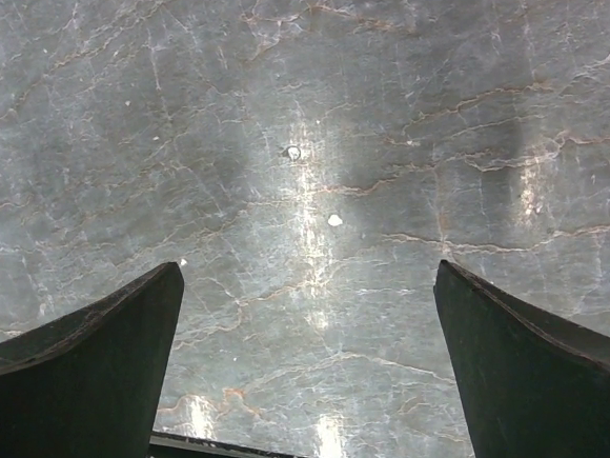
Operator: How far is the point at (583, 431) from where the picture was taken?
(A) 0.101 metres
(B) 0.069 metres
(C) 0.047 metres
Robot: (B)
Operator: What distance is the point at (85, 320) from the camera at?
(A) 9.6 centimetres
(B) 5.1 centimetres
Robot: (A)
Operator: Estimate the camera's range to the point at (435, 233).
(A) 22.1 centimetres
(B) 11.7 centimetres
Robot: (A)
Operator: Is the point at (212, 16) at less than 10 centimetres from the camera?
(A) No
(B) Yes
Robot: (A)
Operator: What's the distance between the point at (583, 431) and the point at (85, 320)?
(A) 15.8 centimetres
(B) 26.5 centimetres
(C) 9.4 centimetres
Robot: (C)
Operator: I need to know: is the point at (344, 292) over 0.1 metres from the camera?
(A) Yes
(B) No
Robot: (A)
